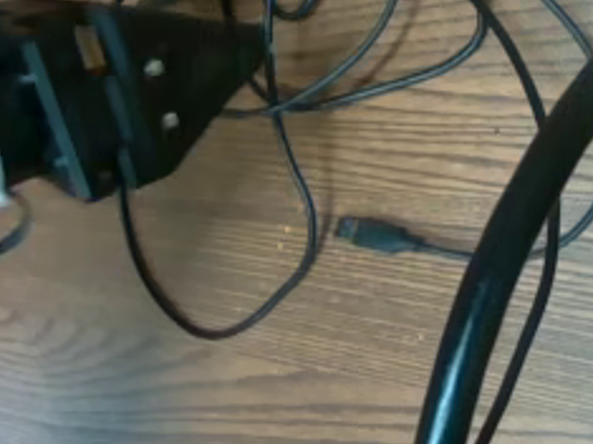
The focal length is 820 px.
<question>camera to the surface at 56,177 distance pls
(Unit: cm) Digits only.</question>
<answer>33.2</answer>
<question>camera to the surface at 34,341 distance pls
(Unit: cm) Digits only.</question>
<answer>61.3</answer>
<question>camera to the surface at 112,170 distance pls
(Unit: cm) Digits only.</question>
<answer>32.3</answer>
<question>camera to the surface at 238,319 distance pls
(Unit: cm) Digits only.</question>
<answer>49.7</answer>
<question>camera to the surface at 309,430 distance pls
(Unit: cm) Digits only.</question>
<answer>47.5</answer>
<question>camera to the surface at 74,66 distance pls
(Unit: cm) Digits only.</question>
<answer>30.5</answer>
